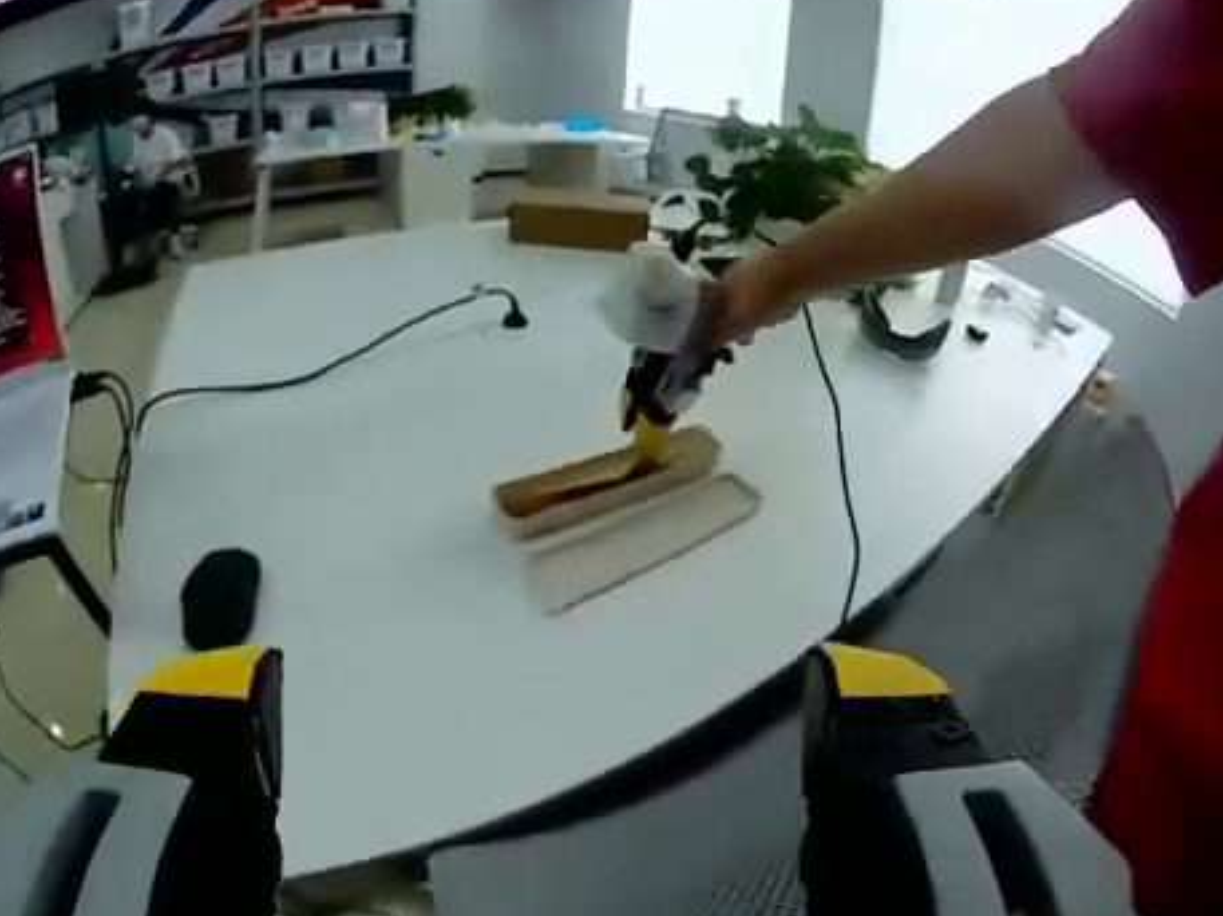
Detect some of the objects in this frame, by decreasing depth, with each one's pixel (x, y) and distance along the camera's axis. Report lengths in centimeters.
white storage bin: [279, 60]; 433.5 cm
white storage bin: [231, 70]; 419.0 cm
green potted plant: [442, 108]; 330.5 cm
white desk: [424, 183]; 303.9 cm
brown cardboard box: [536, 215]; 116.0 cm
green potted plant: [777, 178]; 104.4 cm
black computer mouse: [220, 593]; 35.4 cm
white desk: [429, 697]; 33.3 cm

